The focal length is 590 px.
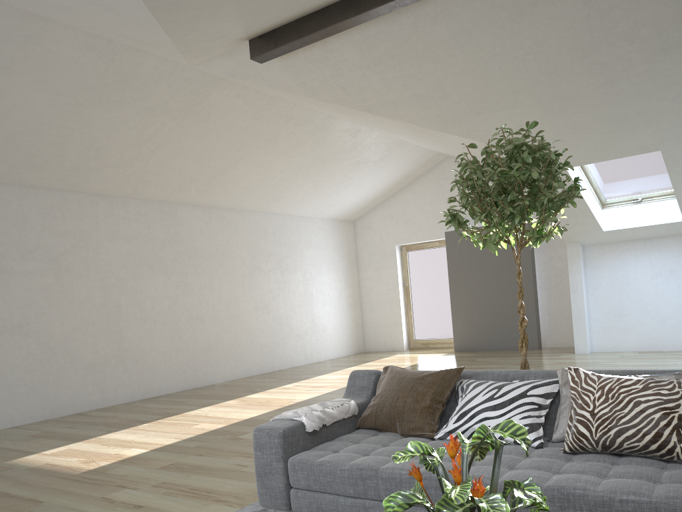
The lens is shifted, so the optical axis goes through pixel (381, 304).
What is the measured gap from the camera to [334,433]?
10.1ft

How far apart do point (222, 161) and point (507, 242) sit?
586cm

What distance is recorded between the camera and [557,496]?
2.05m

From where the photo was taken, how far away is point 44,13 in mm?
4740

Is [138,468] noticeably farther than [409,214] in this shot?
No

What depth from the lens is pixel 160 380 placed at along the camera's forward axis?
27.4 feet

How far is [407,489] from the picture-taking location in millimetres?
2389

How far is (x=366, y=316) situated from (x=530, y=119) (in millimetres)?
6821

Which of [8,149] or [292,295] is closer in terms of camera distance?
[8,149]

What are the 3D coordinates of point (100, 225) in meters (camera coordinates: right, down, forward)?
(-3.69, -1.04, 7.75)

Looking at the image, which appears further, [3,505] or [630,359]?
[630,359]

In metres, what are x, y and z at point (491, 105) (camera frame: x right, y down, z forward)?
(1.14, -2.09, 6.19)

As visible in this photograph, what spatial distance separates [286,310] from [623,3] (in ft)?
24.1

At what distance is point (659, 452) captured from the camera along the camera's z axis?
2200 mm

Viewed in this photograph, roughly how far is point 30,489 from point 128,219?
4.84 m

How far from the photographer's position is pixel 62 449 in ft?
17.4

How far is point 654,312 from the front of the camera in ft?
28.4

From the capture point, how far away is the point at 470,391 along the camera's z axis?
114 inches

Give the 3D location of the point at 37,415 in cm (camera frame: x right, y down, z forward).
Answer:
(-404, 129, 694)

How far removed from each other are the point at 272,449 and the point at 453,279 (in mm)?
8476

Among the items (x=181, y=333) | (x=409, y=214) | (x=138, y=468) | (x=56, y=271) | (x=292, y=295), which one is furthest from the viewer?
(x=409, y=214)

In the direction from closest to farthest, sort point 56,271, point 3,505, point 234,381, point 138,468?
point 3,505 < point 138,468 < point 56,271 < point 234,381

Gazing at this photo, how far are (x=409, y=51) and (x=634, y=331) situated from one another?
18.1 feet
